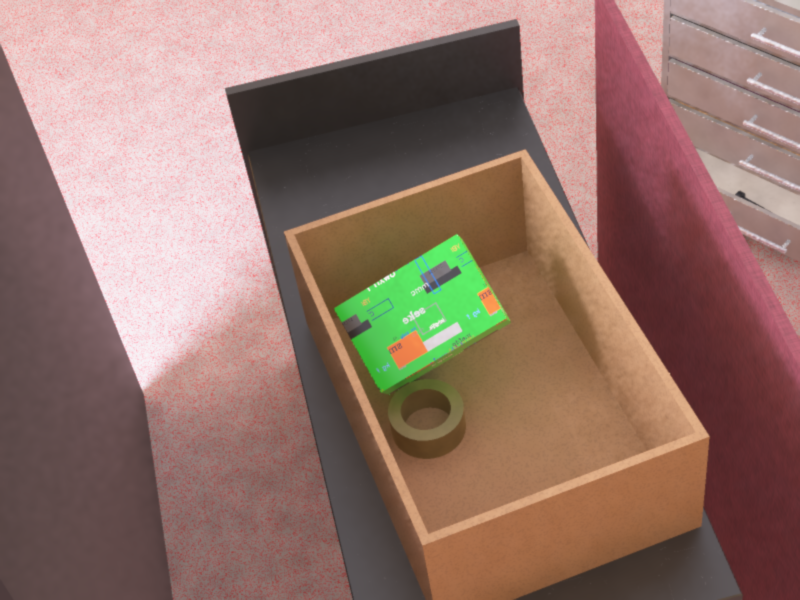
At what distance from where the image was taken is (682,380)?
264.8 cm

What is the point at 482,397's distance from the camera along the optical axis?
222.3 centimetres

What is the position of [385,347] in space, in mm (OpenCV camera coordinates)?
(-22, 71, 2141)

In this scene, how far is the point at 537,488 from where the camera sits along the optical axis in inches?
82.86

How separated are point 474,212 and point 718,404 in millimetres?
546

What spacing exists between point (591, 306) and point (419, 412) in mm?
310

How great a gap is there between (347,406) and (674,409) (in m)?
0.502

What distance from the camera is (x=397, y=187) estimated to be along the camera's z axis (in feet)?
8.350

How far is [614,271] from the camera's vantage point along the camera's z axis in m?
2.987

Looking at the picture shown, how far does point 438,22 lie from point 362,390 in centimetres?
203.6

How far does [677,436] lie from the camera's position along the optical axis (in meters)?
1.960

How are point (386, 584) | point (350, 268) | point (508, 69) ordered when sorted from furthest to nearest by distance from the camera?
point (508, 69)
point (350, 268)
point (386, 584)

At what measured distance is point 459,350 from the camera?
2157mm

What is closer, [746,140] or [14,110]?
[14,110]

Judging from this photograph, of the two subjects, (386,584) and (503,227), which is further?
(503,227)

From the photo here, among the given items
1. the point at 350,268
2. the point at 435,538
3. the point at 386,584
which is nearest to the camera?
the point at 435,538

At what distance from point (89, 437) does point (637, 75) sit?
1.086 m

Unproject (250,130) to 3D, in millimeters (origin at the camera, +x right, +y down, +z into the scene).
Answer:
(-271, -307, 2612)

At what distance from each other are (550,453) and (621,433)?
4.37 inches

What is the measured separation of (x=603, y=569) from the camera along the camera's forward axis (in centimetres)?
201.0

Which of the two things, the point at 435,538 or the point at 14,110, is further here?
the point at 14,110

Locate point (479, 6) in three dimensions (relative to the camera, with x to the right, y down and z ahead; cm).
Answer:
(21.2, -78.3, 384.7)

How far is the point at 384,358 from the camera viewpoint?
84.23 inches
